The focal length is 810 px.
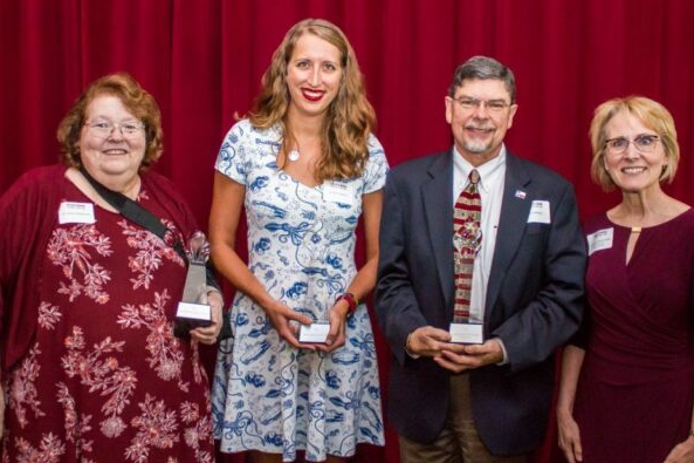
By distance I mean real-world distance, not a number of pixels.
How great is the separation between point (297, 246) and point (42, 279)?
0.79 metres

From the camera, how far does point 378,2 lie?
11.2 ft

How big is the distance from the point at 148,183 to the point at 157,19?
1127 mm

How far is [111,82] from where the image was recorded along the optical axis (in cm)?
249

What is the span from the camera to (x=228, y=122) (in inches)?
133

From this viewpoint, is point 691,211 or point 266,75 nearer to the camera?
point 691,211

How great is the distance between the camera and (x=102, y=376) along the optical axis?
2.31 metres

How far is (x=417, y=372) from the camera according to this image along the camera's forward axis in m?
2.43

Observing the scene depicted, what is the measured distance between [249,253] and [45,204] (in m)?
0.70

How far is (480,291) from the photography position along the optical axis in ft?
7.79

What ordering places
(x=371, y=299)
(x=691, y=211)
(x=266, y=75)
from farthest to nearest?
(x=371, y=299) → (x=266, y=75) → (x=691, y=211)

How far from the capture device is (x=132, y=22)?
3.44 m

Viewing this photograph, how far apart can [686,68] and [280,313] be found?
2.04m

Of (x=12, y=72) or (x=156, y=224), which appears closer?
(x=156, y=224)

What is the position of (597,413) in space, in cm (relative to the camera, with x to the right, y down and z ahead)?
(73, 53, 237)

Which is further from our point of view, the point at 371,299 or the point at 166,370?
the point at 371,299

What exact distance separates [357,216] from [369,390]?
609mm

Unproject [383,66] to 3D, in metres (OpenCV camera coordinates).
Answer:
(0.15, -0.69, 3.41)

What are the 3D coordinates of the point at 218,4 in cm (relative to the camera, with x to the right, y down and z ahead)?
(-54, -95, 341)

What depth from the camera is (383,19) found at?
341cm

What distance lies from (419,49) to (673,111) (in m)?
1.10

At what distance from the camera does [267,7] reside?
11.0 feet

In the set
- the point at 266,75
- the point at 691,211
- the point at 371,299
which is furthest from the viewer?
the point at 371,299
